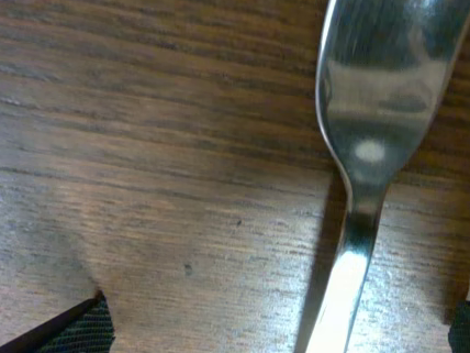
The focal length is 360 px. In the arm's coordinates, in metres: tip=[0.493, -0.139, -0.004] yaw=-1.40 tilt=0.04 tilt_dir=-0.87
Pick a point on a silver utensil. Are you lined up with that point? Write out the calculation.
Silver utensil: pixel (393, 33)
Where the gripper would land: (275, 311)
Gap right in the picture ≈ 0.021 m
Gap up in the picture ≈ 0.069 m
Picture right, in the arm's axes = (cos(yaw), sin(yaw)) = (cos(-1.40), sin(-1.40)) = (0.170, -0.985)
Picture up, in the arm's axes = (-sin(yaw), cos(yaw)) = (0.985, 0.170)
Move = gap right * picture right + gap up * picture up = 0.021 * (0.170, -0.985) + 0.069 * (0.985, 0.170) = (0.072, -0.009) m
New position = tip + move = (0.493, -0.139) + (0.072, -0.009) = (0.565, -0.148) m
Distance to move = sqrt(0.072^2 + (-0.009)^2) = 0.073 m
Lined up (within 0.02 m)? 0.073 >= 0.02, so no
